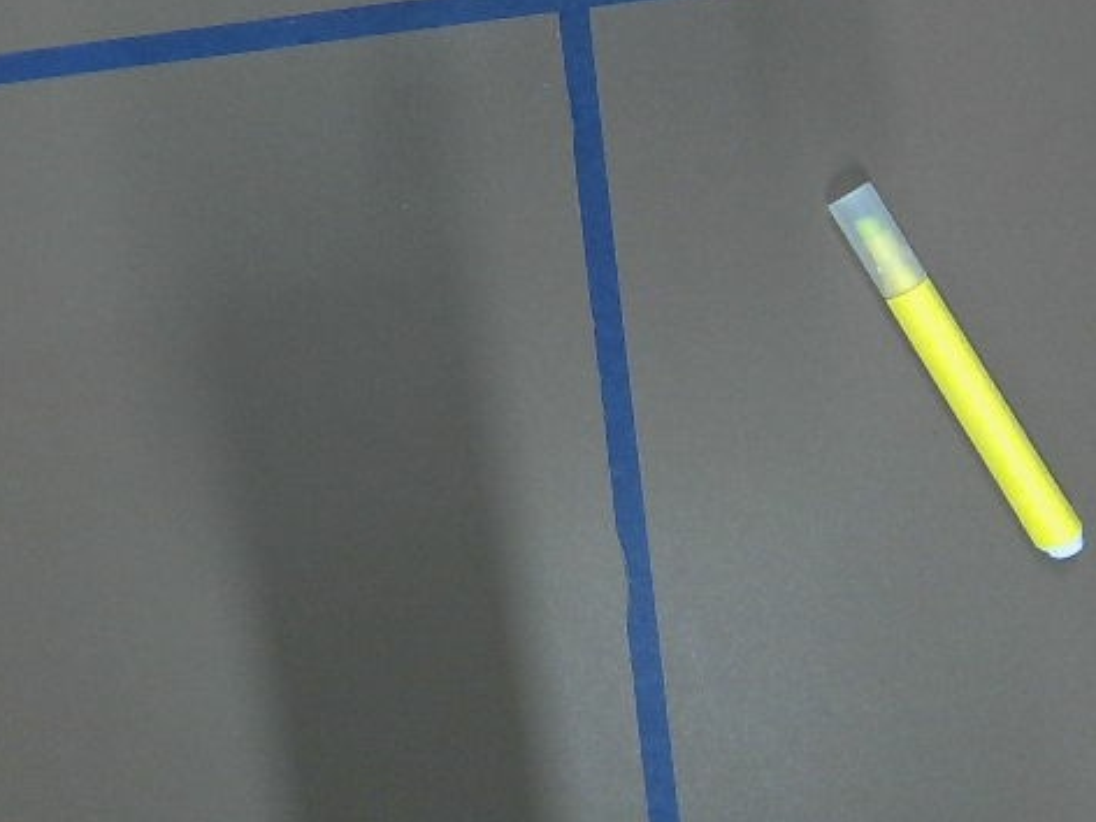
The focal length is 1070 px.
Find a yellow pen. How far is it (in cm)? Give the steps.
Location: (1036, 500)
Edge pixels: (849, 194), (1071, 556)
Size in the image = √((1071 - 849)² + (556 - 194)²) = 425 px
Real size ≈ 13.5 cm
Distance from the camera = focal length · real size / size in the image = 1070 · 13.5 / 425 = 34.0 cm
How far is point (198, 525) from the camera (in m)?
0.366
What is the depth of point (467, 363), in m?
0.359
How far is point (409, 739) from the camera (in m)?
0.365
